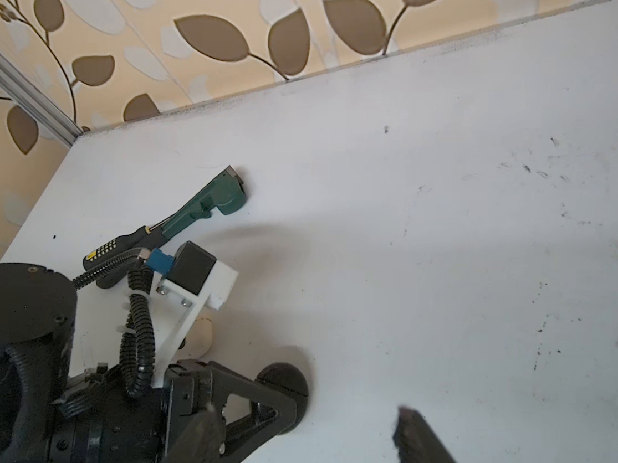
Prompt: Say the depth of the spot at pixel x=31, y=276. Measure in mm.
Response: 195 mm, roughly.

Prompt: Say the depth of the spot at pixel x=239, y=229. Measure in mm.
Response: 450 mm, roughly.

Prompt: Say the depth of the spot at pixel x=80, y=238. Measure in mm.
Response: 568 mm, roughly.

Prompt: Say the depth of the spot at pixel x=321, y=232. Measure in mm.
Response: 402 mm, roughly.

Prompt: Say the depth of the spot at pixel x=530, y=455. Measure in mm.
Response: 247 mm, roughly.

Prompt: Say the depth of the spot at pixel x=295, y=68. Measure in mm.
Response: 592 mm, roughly.

